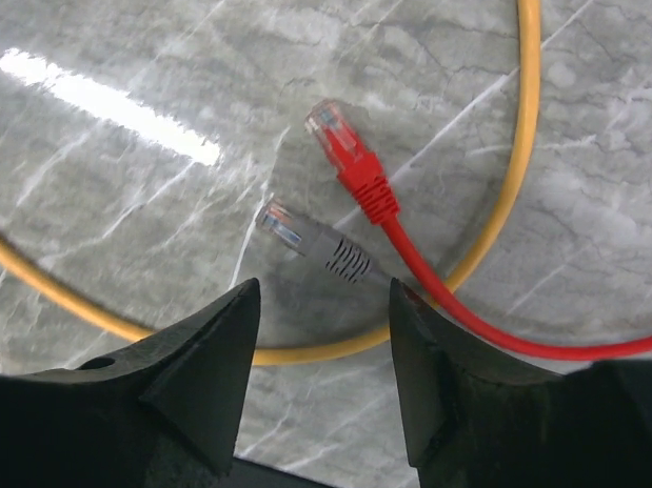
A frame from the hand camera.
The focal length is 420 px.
the grey plug @ (x=310, y=240) to the red plug @ (x=346, y=148) straight line: 3.7 cm
distance point (x=419, y=290) to point (x=256, y=442): 10.6 cm
the red plug @ (x=346, y=148) range from camera: 13.9 cm
point (x=467, y=154) distance to camera: 14.6 cm
